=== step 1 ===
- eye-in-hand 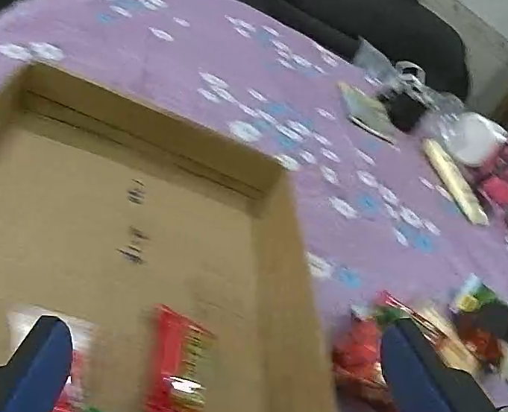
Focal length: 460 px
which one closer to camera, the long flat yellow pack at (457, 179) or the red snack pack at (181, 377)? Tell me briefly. Closer: the red snack pack
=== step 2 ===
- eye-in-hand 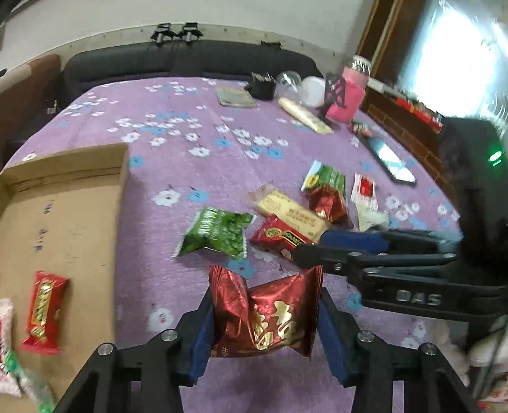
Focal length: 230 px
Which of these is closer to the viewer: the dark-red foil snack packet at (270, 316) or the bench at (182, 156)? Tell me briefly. The dark-red foil snack packet is nearer.
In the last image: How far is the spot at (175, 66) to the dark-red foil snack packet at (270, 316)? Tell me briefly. roughly 148.2 cm
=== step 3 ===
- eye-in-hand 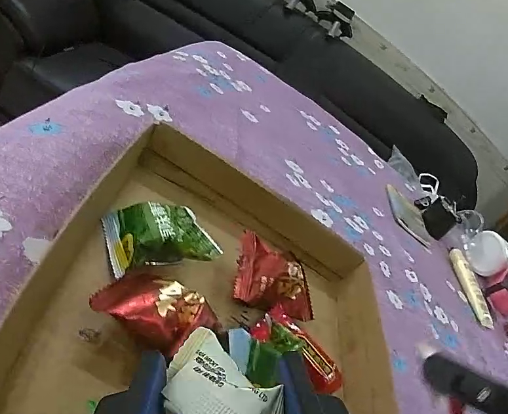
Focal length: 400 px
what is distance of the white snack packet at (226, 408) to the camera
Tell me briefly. It's 10.1 cm away.
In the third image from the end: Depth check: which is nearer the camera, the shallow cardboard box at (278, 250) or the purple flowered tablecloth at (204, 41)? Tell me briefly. Going with the shallow cardboard box.
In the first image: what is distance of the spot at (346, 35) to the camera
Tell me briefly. 151.1 cm, roughly.
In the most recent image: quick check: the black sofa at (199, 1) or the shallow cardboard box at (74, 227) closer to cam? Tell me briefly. That's the shallow cardboard box.
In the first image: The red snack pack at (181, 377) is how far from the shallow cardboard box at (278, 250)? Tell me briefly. 12.8 cm or so.
